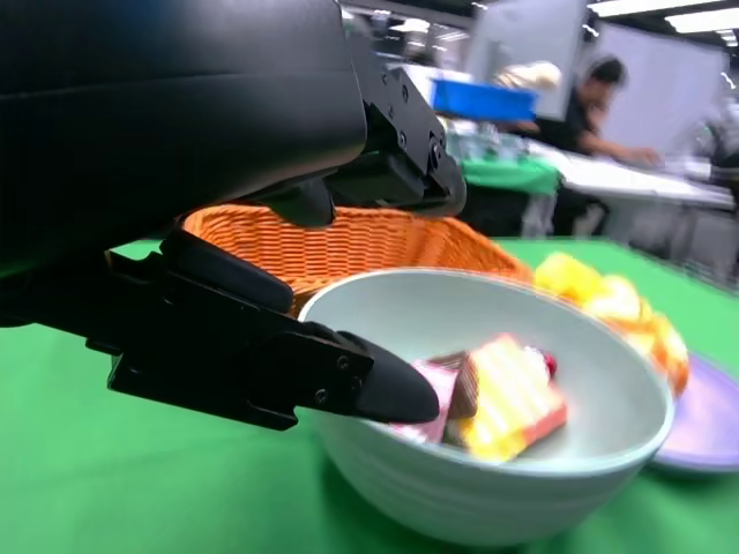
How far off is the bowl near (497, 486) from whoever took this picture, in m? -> Maybe 0.176 meters.
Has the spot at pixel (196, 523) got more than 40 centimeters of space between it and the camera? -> No
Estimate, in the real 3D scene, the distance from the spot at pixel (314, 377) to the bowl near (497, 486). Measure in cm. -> They're about 9.9 centimeters apart.
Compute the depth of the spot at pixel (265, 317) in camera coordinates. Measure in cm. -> Around 11.3 centimeters.
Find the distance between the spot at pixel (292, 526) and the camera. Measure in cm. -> 24.7 centimeters, roughly.
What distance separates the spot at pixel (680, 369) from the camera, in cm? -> About 35.8 centimeters from the camera.
